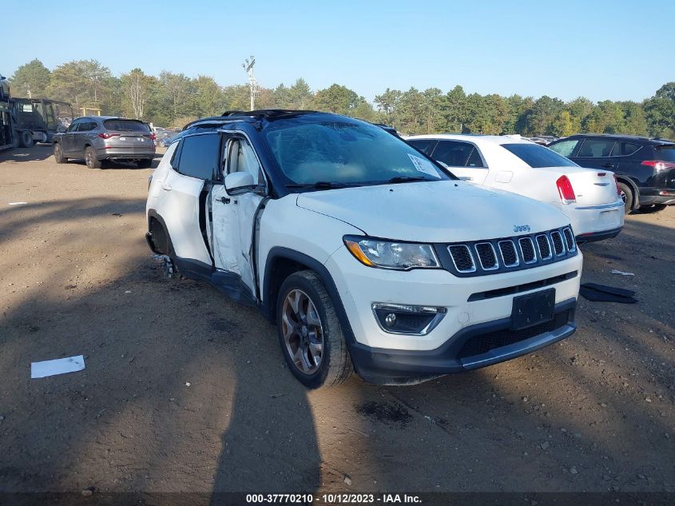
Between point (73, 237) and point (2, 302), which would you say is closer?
point (2, 302)

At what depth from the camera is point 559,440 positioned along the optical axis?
123 inches

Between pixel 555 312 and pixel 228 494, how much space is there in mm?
2167

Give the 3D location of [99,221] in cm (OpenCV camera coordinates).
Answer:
(-398, -52, 911)

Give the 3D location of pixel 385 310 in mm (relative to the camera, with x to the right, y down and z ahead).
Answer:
(262, 315, 2980)

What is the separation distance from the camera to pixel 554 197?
22.1ft

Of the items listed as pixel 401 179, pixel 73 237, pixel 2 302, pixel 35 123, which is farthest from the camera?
pixel 35 123

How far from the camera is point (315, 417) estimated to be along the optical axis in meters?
3.33

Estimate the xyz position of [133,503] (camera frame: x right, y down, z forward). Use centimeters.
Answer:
(-97, 119, 260)

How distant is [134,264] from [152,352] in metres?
2.75

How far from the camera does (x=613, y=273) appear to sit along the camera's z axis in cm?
669

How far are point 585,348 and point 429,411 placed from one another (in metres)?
1.72

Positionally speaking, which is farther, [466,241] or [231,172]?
[231,172]

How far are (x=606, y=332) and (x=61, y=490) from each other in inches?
167

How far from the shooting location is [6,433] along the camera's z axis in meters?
3.11

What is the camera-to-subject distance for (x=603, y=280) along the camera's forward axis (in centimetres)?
636

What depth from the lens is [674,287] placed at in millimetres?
6168

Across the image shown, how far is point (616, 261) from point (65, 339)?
6.66 meters

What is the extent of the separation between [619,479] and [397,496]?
1.16m

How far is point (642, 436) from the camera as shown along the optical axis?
3.17 metres

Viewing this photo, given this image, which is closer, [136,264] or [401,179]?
[401,179]

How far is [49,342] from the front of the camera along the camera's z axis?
4355 millimetres

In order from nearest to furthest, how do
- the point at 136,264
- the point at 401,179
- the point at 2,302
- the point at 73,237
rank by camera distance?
the point at 401,179, the point at 2,302, the point at 136,264, the point at 73,237
